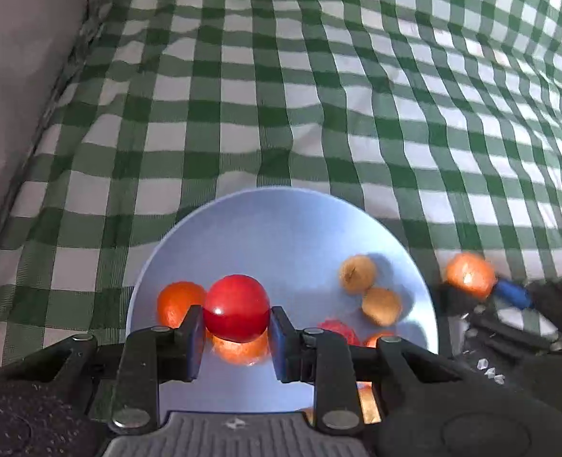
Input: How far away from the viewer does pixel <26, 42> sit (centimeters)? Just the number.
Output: 19.0
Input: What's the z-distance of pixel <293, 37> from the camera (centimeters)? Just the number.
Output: 36.5
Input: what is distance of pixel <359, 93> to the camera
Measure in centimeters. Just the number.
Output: 34.1
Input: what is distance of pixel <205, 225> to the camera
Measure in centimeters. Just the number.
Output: 22.3
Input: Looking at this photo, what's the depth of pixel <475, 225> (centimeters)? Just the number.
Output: 30.2
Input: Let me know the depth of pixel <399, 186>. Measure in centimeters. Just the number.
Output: 30.1
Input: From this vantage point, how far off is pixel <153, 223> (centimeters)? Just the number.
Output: 23.6
